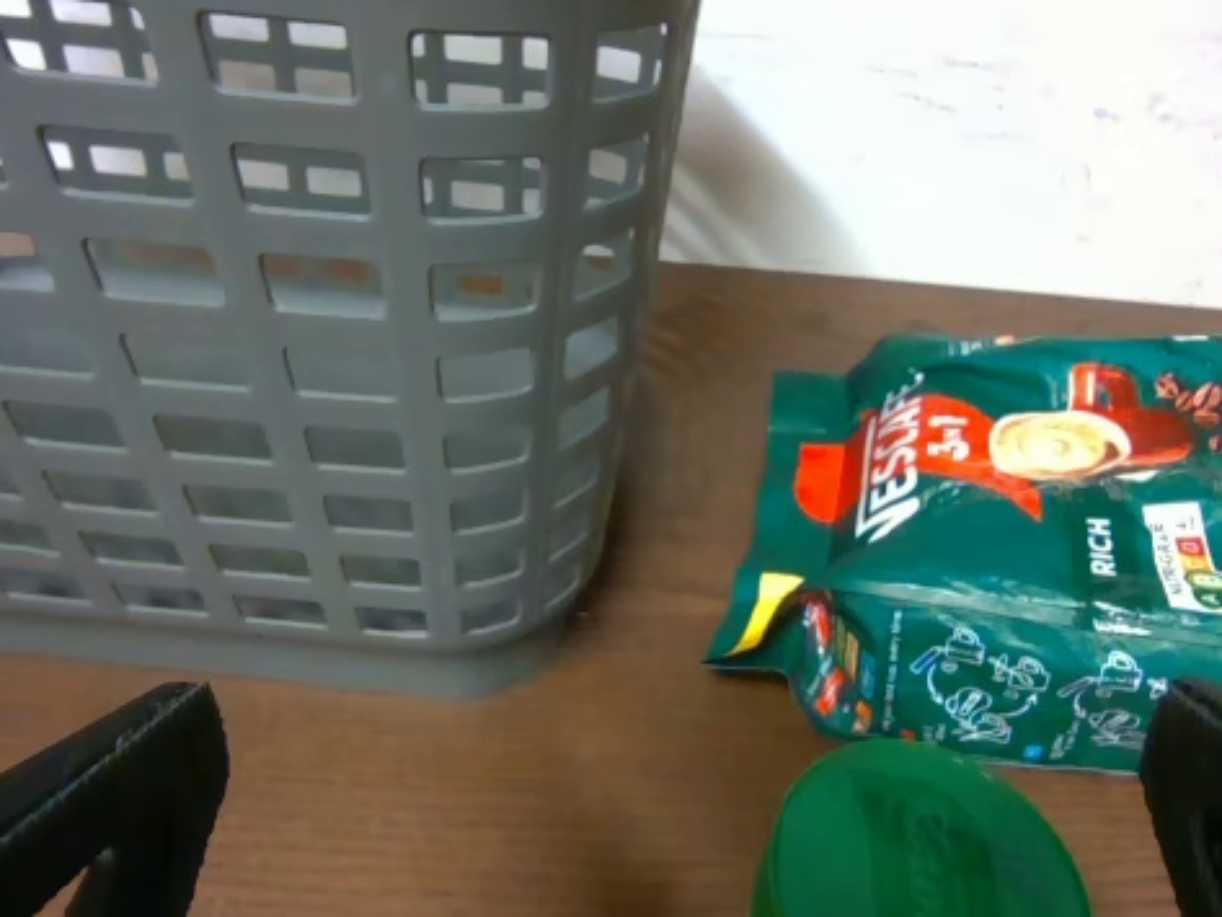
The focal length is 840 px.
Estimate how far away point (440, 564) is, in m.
0.239
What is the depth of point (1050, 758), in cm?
27.6
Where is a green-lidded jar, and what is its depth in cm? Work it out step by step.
Position in the image: (910, 838)
Edges: (776, 827), (1050, 827)
Size in the image = 1050 - 776 = 274 px
Real size ≈ 6.0 cm
Depth = focal length × real size / size in the image = 840 × 6.0 / 274 = 18.4 cm
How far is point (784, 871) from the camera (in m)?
0.170
